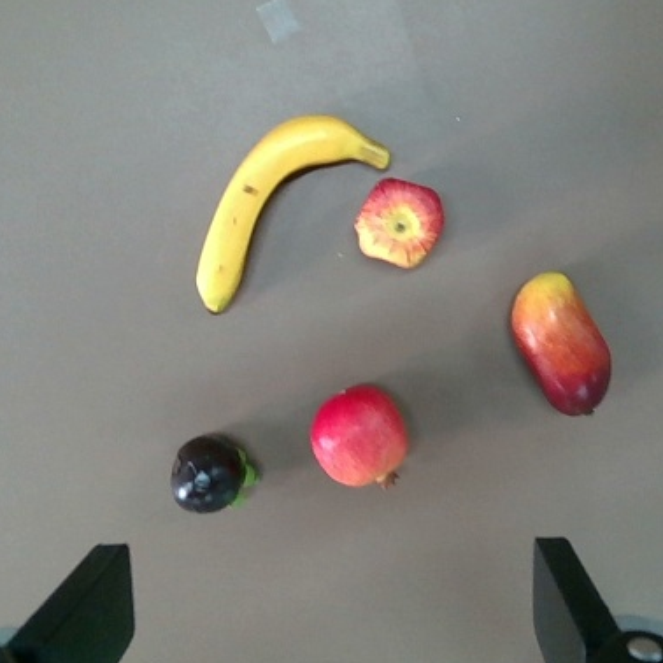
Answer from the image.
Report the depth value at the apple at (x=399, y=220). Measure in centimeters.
Around 50.2 cm

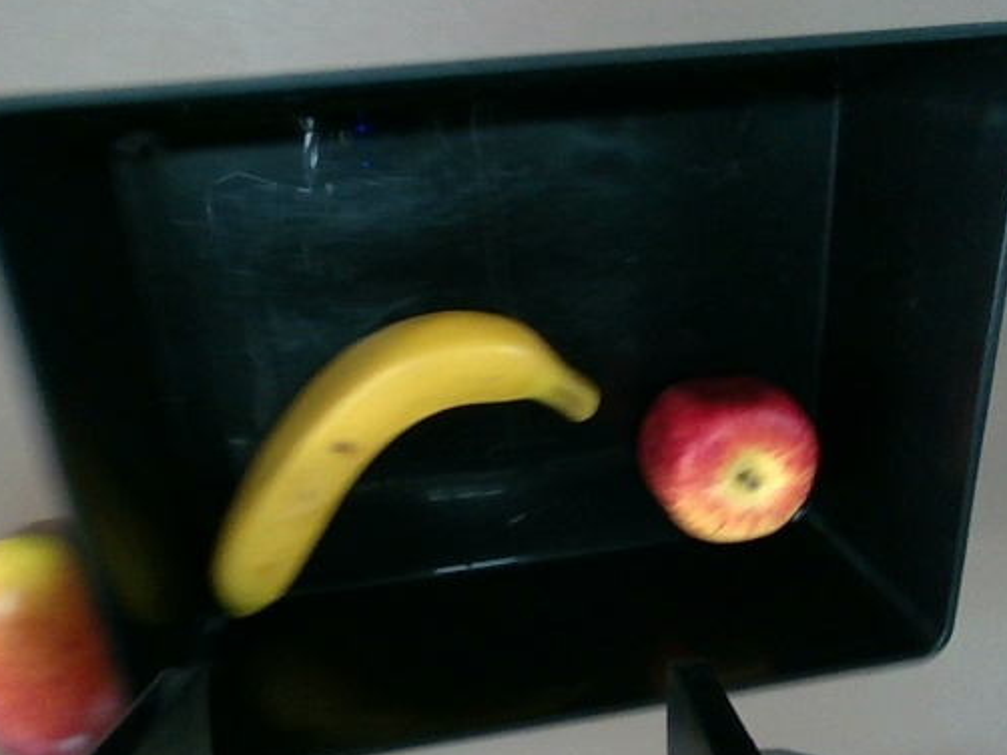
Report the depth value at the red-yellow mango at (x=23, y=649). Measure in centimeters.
Around 31.1 cm

